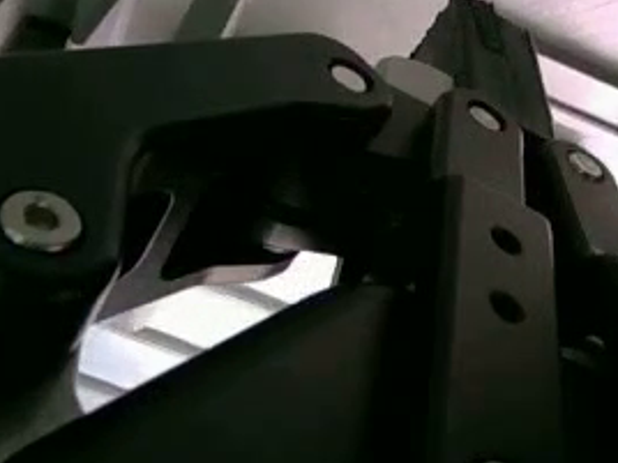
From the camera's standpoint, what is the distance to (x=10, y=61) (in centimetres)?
9.4

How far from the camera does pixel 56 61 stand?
9.6 centimetres

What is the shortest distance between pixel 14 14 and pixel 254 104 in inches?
7.32

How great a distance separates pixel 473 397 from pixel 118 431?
2.8cm

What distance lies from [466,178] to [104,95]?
0.132ft

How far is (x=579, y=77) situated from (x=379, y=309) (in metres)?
0.200

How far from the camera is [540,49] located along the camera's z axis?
26.8 centimetres

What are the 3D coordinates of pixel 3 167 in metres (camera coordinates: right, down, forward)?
(-0.026, -0.006, 0.082)

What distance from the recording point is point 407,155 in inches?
4.74

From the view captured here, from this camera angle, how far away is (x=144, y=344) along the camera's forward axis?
38.9cm

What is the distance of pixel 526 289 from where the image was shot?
0.091 meters

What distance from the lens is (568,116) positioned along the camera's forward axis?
27.5 cm

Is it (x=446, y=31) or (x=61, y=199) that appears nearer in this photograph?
(x=61, y=199)

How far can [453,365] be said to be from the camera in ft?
0.254

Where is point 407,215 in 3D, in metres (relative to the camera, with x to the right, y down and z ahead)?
(0.012, -0.002, 0.111)

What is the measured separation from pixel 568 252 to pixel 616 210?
16 mm

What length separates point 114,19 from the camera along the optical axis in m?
0.274

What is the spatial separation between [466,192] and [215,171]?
0.097ft

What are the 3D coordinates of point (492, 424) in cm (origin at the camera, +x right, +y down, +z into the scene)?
(1.5, 1.5, 7.4)
